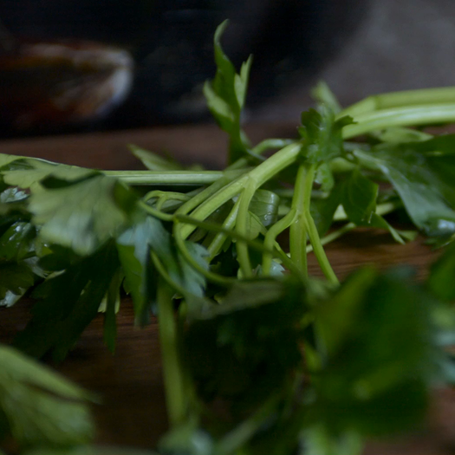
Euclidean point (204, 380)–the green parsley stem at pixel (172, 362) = 10 mm.
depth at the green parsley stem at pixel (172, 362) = 187 mm.
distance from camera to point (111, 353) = 233 mm.
